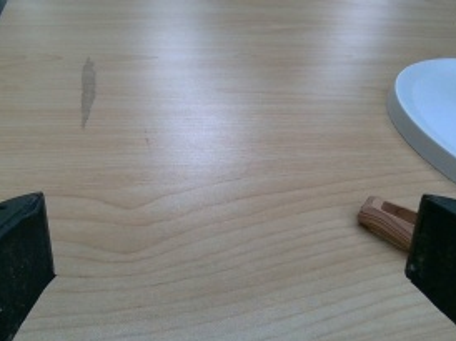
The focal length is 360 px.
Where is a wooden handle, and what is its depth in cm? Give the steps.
Location: (388, 220)
Opposite edges: (381, 237), (396, 205)
Apparent span = sqrt((396 - 381)**2 + (237 - 205)**2) = 35 px
Physical span ~ 1.6 cm
Distance = focal length * physical span / apparent span = 360 * 1.6 / 35 = 16.5 cm
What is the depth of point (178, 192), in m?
0.18
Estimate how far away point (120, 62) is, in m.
0.27
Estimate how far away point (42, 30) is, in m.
0.30
